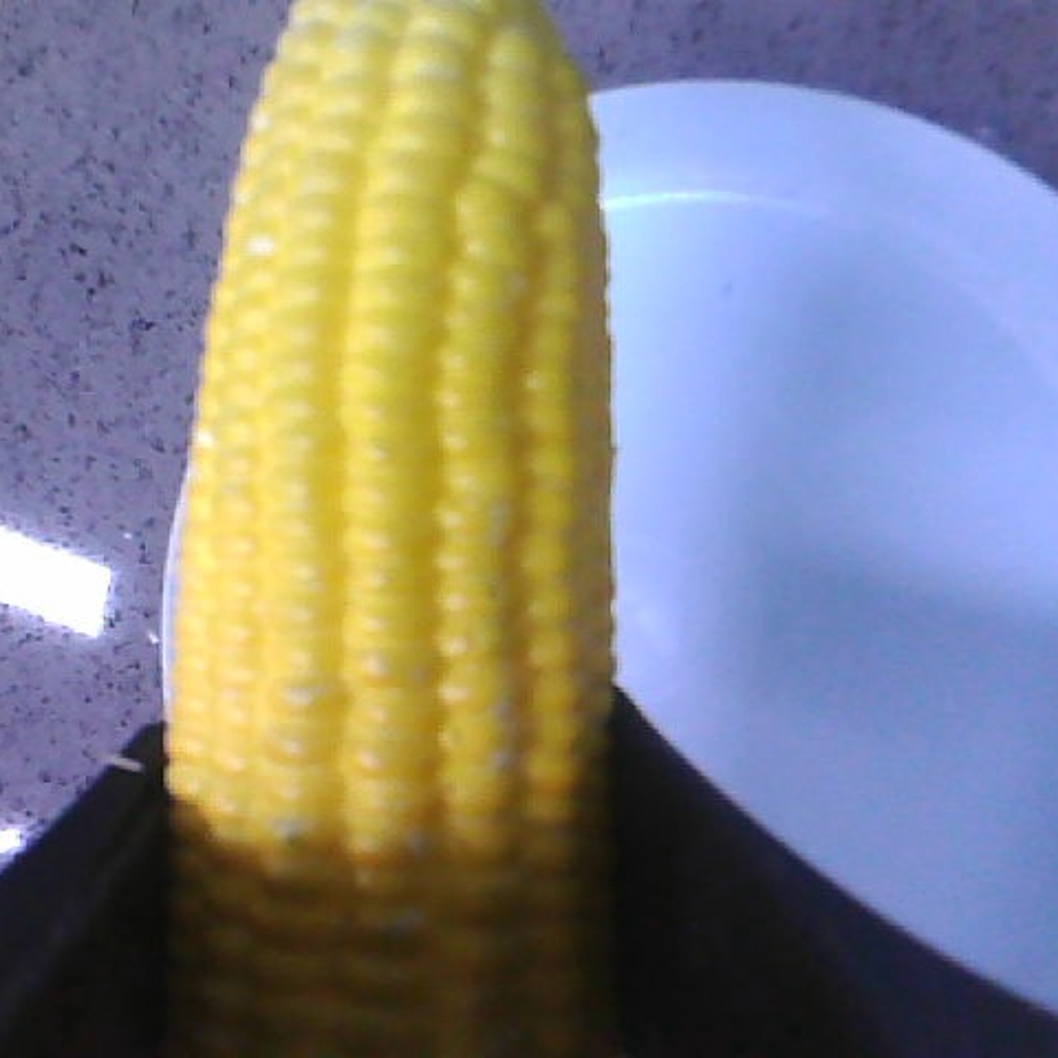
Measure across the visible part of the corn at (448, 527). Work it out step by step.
Real size ~ 3.8 cm
Opposite edges: (185, 526), (606, 529)
Apparent size = sqrt((606 - 185)**2 + (529 - 526)**2) = 421 px
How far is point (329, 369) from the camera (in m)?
0.091
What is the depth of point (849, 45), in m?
0.195
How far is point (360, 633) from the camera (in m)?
0.086
